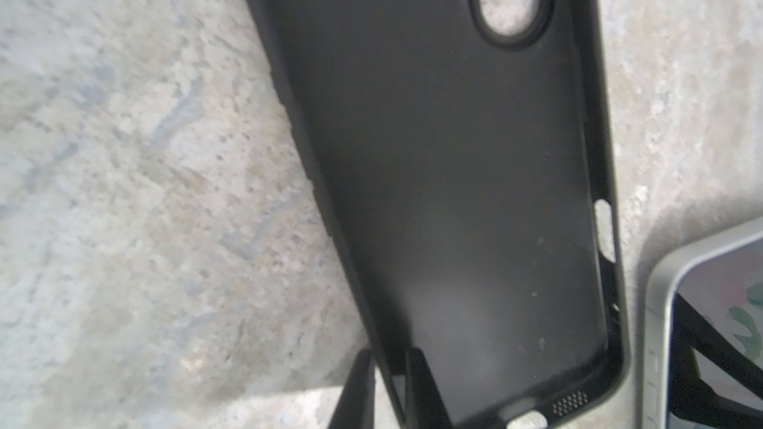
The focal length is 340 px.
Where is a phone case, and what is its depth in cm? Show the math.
Location: (450, 127)
Edges: (306, 171), (608, 136)
Size in the image = sqrt((608 - 306)**2 + (171 - 136)**2) = 304 px
Physical size ~ 8.5 cm
Distance from the camera = focal length * physical size / size in the image = 340 * 8.5 / 304 = 9.5 cm
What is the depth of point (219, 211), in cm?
8.1
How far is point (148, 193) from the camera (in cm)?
7.7
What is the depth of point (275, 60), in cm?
7.6
